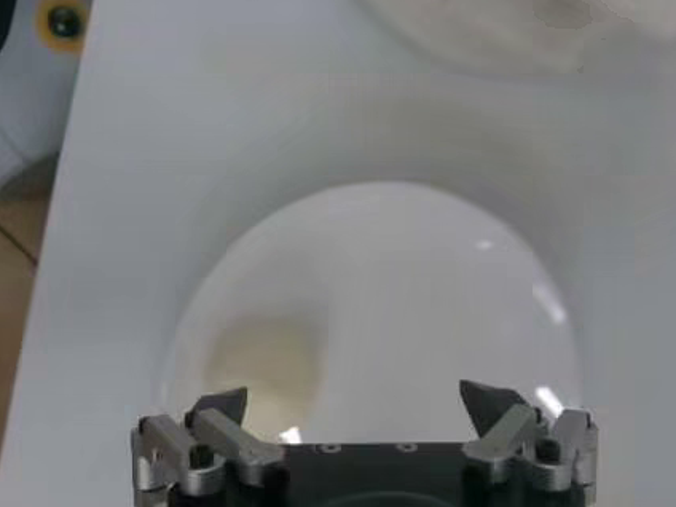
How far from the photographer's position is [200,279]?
365 millimetres

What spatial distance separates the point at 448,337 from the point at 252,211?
0.574 ft

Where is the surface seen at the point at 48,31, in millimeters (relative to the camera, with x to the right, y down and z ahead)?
(-439, -337, 799)

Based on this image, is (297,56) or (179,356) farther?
(297,56)

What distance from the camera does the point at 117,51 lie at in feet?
1.157

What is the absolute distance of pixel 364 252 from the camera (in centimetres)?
38.1

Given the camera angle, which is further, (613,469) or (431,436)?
(613,469)

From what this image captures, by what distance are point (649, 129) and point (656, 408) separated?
23.9 centimetres

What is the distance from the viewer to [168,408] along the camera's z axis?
1.121 ft

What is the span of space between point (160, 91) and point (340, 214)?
148 millimetres

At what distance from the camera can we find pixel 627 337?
44.2 centimetres

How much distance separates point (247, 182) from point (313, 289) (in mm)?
88

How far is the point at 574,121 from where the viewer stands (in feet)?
1.413

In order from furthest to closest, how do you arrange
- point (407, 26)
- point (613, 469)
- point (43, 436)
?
point (613, 469) > point (407, 26) > point (43, 436)

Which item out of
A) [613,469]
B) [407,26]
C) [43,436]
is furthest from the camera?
[613,469]

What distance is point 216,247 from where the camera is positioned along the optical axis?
367 millimetres

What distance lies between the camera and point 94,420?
0.348 metres

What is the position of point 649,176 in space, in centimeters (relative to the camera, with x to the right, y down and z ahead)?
(26.3, -6.5, 44.7)

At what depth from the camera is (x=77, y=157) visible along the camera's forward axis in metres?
0.347

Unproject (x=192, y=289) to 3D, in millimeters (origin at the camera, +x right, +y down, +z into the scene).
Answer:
(-102, 25, 363)

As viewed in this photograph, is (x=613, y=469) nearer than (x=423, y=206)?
No

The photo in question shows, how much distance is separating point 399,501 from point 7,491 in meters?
0.324

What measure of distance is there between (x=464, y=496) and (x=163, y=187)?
29.0cm
